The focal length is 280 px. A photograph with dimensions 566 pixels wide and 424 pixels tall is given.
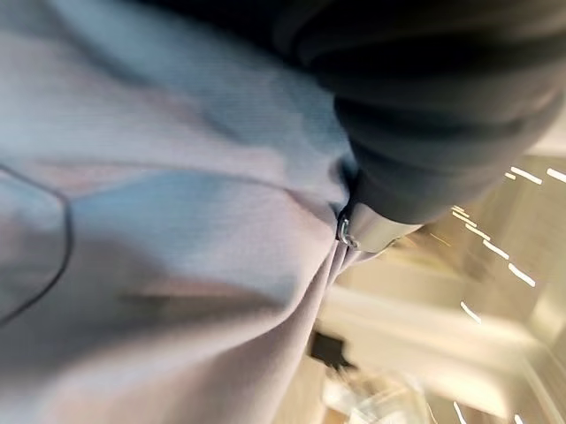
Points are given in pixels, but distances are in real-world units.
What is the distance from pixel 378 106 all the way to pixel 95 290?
0.329ft

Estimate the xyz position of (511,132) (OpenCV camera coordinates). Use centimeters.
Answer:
(5.1, -2.2, 6.3)

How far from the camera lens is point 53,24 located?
0.07 meters

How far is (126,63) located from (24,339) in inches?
3.24

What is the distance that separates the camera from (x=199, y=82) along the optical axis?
0.08 m

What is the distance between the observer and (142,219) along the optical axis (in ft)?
0.30

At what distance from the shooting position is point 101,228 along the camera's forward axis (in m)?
0.09

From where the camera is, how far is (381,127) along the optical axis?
7.2cm

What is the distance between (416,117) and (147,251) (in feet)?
0.29

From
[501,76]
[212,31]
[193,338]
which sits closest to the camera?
[501,76]

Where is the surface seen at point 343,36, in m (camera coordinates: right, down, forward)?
(0.011, -0.039, 0.056)

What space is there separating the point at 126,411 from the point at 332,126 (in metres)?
0.12

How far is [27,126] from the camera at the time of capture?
0.232 ft

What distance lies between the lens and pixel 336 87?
6.8 cm

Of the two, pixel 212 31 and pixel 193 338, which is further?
pixel 193 338

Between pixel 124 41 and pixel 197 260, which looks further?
pixel 197 260

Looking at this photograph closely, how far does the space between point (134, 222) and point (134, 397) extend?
6.0 cm

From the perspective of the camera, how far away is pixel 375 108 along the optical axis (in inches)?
2.67

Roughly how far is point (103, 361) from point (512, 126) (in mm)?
128

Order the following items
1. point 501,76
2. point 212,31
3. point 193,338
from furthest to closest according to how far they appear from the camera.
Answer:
point 193,338 → point 212,31 → point 501,76

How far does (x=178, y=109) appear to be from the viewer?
0.08 metres

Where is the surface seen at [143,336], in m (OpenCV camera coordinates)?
(-0.048, 0.036, 0.092)

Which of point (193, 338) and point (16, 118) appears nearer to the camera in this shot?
point (16, 118)
